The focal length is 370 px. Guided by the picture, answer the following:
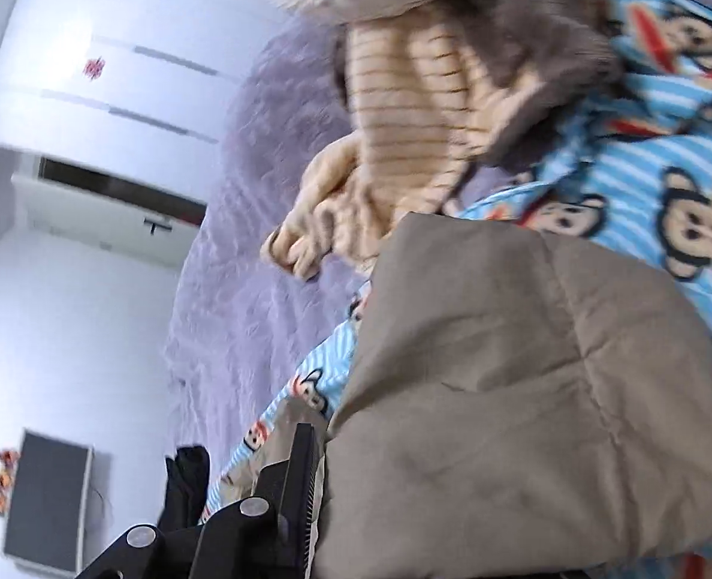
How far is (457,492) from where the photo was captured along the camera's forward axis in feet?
0.21

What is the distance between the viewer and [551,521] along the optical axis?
0.175 feet

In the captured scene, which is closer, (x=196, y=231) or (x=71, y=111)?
(x=71, y=111)

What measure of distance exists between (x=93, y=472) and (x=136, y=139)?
6.294 ft

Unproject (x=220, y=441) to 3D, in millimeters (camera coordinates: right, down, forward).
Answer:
(-299, 329, 725)

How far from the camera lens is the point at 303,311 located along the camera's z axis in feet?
1.98

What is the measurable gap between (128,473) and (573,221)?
219.4 cm

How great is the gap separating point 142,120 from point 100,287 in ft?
4.41

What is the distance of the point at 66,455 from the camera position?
4.435 ft

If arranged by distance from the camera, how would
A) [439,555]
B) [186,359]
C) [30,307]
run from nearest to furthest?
[439,555] < [186,359] < [30,307]

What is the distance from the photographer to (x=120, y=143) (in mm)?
1777

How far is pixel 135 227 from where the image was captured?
2.35m

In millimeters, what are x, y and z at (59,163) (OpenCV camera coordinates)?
(-1979, -967, 1822)

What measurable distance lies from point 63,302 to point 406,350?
2.84 meters

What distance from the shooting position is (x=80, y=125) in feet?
5.33

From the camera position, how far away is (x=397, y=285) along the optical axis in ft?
0.38

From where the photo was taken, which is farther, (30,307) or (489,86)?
(30,307)
